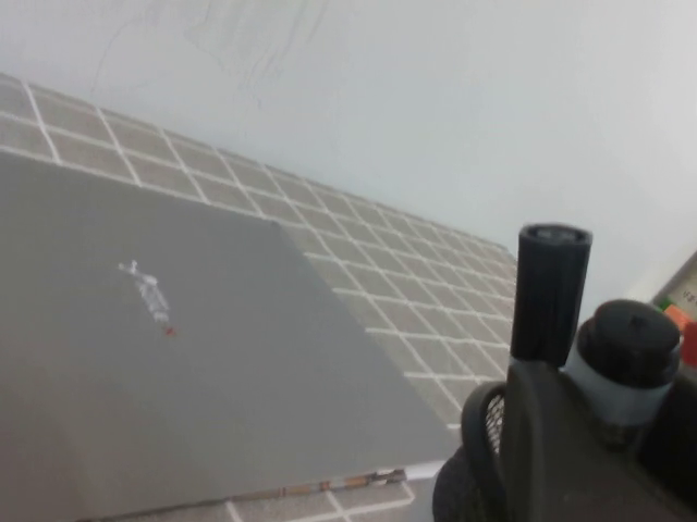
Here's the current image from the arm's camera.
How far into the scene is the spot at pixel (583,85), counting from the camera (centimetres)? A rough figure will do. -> roughly 71 cm
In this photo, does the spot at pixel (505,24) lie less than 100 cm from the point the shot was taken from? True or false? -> true
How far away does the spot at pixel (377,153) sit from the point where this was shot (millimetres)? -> roughly 624 mm
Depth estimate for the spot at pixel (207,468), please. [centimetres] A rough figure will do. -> roughly 23 cm
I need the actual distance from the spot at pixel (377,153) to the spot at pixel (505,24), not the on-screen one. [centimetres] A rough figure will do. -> roughly 16 cm
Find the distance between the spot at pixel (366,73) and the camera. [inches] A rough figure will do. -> roughly 22 in
